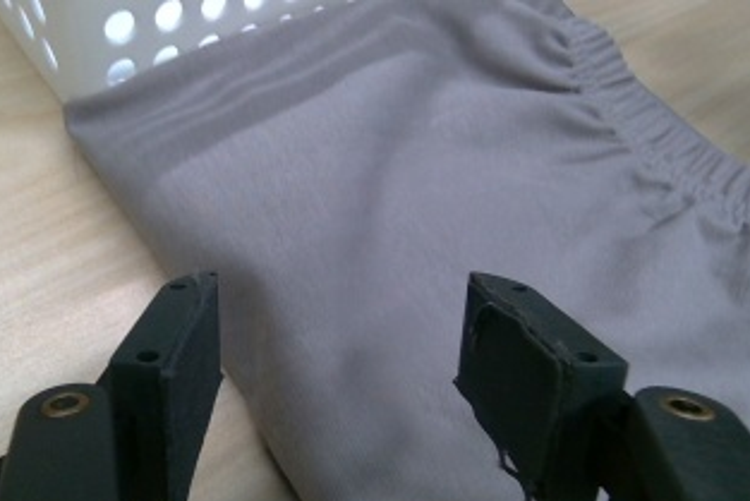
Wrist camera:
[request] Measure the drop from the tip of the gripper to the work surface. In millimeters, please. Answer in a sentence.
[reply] I'd estimate 38 millimeters.
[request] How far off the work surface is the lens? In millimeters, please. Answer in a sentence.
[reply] The camera is at 136 millimeters.
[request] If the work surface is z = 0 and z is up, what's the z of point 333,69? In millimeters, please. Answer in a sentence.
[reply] Its height is 19 millimeters.
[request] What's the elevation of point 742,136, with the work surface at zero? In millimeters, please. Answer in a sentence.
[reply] Its height is 0 millimeters.
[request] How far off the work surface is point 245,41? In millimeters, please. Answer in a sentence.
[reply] Its height is 26 millimeters.
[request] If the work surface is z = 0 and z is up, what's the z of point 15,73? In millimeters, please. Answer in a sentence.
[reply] Its height is 0 millimeters.
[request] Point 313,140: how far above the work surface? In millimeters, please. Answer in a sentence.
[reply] It's 16 millimeters up.
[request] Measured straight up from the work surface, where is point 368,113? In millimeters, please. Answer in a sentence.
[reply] Its height is 17 millimeters.
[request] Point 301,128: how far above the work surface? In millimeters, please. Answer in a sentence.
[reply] Its height is 17 millimeters.
